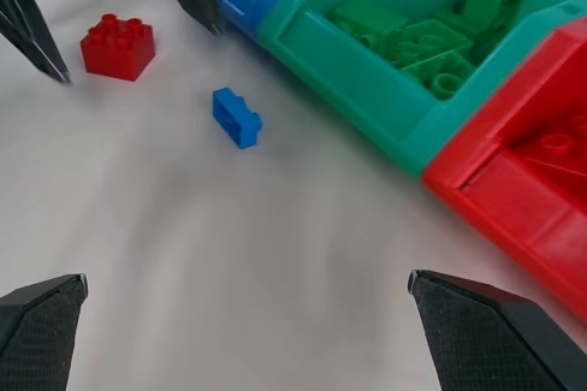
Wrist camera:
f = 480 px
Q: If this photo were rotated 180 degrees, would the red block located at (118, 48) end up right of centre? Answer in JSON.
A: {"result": "yes"}
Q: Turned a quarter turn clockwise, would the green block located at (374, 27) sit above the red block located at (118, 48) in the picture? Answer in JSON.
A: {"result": "no"}
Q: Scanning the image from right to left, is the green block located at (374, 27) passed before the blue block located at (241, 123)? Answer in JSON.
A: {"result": "yes"}
